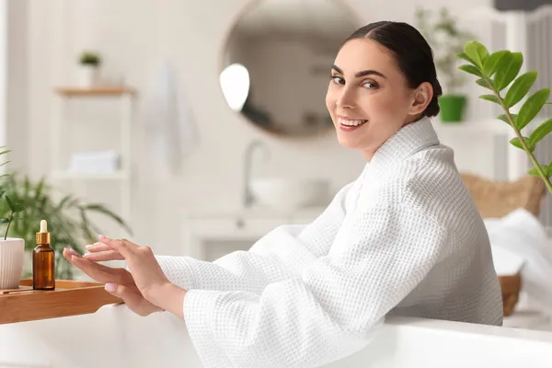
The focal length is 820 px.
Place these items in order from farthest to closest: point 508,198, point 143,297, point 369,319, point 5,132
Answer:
point 5,132
point 508,198
point 143,297
point 369,319

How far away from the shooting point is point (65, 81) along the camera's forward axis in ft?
15.3

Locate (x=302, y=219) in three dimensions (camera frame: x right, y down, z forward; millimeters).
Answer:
(130, 176, 4055)

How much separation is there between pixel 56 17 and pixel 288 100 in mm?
1425

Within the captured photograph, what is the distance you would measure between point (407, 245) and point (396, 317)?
0.35 feet

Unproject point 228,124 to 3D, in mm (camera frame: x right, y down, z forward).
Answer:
(-262, -328, 4520)

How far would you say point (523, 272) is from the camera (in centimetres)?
267

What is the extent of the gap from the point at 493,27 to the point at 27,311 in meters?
3.22

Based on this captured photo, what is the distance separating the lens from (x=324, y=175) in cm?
447

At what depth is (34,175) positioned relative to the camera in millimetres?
4613

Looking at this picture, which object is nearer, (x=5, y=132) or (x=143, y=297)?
(x=143, y=297)

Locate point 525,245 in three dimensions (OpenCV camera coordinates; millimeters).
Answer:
(848, 208, 2773)

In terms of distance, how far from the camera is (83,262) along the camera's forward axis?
4.33 feet

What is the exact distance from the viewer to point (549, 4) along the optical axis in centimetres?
403

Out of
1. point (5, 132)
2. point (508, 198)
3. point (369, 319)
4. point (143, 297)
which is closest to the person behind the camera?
point (369, 319)

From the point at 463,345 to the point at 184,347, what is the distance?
0.53 m

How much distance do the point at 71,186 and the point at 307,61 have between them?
4.92 feet

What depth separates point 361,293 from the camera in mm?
1140

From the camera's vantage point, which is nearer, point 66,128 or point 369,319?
point 369,319

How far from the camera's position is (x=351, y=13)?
4.39 m

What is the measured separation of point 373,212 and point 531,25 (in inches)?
115

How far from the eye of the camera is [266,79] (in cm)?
445

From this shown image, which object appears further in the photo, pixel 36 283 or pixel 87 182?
pixel 87 182
